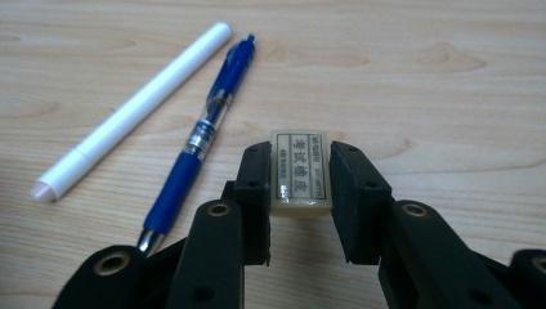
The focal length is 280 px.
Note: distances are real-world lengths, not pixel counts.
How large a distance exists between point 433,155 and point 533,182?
0.141 feet

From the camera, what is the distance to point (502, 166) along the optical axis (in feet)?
0.43

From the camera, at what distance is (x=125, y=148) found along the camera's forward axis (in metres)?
0.15

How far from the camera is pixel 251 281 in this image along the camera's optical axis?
0.378ft

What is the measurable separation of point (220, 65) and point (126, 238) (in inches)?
4.58

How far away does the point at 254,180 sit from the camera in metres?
0.08

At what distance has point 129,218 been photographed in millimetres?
134

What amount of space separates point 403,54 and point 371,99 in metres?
0.04

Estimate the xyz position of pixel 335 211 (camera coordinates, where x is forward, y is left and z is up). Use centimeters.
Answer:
(9.2, -2.1, -1.9)

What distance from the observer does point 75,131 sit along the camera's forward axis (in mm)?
164

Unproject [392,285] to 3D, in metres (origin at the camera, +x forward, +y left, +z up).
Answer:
(0.067, -0.029, -0.031)

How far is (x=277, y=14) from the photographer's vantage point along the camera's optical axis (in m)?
0.20

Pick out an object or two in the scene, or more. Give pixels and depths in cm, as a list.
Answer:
- white pen [131,108]: 15.6 cm

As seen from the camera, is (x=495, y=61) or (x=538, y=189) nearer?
(x=538, y=189)

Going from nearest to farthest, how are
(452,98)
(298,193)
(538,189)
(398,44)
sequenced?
(298,193) < (538,189) < (452,98) < (398,44)

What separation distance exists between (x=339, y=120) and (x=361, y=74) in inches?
1.49

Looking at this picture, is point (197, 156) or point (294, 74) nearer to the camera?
point (197, 156)

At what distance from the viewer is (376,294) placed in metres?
0.11
